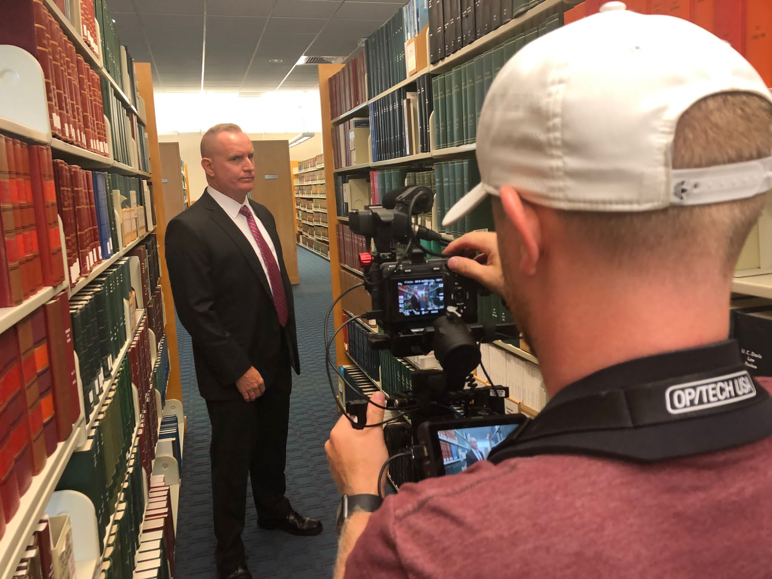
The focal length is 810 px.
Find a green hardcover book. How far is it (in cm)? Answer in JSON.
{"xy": [471, 102], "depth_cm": 252.2}
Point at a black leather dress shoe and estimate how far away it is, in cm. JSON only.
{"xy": [292, 524], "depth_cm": 293.9}
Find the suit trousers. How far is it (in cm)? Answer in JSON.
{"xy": [251, 459], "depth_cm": 288.6}
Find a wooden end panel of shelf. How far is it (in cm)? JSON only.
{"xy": [161, 227], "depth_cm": 397.9}
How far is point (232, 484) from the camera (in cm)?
272.9
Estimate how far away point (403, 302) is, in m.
1.64
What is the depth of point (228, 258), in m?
2.68
